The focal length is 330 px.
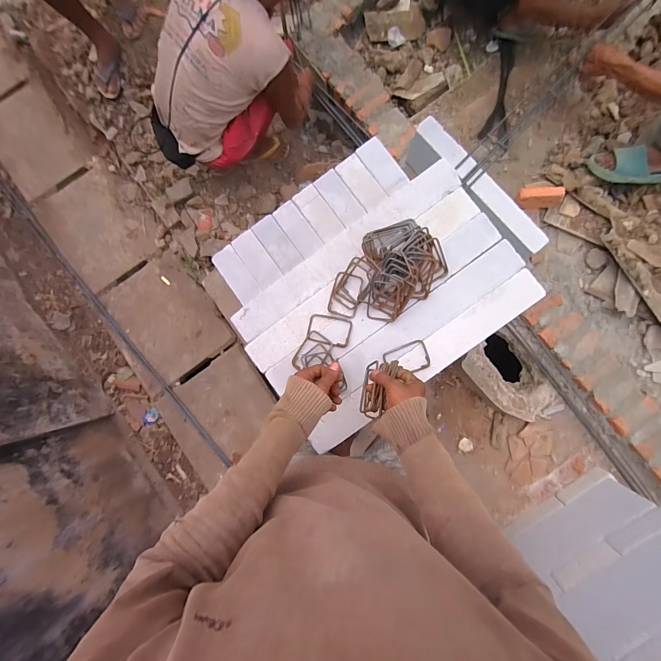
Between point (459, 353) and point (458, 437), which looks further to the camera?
point (458, 437)

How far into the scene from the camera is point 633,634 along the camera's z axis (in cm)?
77.1

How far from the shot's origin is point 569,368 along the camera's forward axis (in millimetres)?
1225

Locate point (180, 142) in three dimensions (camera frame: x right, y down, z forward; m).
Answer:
(-0.526, -0.656, 1.151)

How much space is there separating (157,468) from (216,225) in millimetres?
1191

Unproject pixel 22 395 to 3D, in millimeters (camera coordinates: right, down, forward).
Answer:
(-1186, 251, 1268)

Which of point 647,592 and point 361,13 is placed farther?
point 361,13

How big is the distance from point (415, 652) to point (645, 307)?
1488mm

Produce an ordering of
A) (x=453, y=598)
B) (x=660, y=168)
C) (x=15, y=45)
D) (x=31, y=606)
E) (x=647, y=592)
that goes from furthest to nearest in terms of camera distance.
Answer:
(x=15, y=45) > (x=660, y=168) > (x=31, y=606) > (x=647, y=592) > (x=453, y=598)

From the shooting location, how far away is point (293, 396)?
0.499m

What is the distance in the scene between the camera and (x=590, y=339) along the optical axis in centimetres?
121.1

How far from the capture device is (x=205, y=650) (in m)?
0.211

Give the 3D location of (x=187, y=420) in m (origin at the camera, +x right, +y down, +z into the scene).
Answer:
(-0.691, 0.433, 1.586)

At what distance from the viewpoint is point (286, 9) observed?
1312 mm

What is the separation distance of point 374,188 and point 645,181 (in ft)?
3.350

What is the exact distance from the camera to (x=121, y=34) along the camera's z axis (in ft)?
4.623

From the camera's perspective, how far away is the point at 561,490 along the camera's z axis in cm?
126.6

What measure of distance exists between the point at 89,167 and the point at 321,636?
2087 millimetres

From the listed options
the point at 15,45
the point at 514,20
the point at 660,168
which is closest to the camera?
the point at 660,168

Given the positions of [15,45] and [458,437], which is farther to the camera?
[15,45]

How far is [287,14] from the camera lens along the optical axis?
1311 mm

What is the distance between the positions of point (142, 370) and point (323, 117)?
1472 mm

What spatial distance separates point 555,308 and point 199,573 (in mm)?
1389
